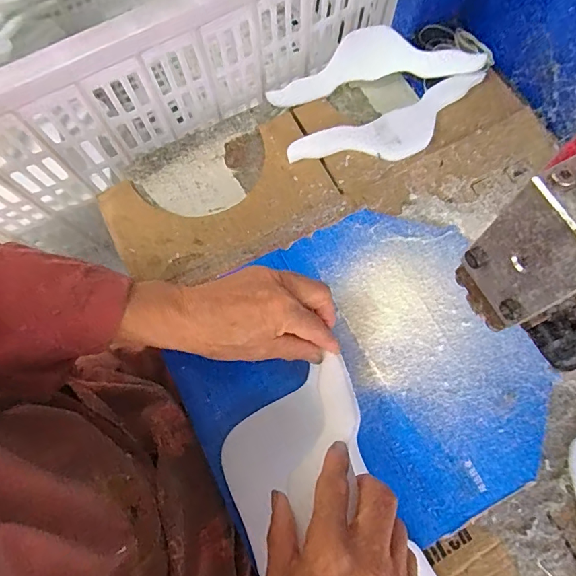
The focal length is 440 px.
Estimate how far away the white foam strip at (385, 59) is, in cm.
51.7
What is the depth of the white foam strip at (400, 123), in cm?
49.9
